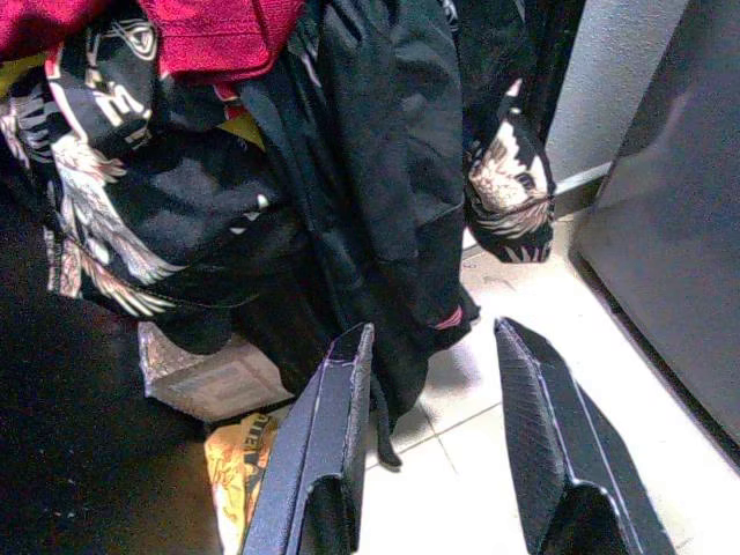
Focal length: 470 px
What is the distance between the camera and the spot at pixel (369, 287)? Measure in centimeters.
38.5

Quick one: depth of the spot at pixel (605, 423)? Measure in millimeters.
77

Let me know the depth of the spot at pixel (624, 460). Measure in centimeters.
7.0

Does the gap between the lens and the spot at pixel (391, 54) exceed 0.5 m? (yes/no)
no

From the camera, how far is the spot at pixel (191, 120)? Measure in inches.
10.2

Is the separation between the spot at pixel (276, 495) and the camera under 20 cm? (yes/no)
yes

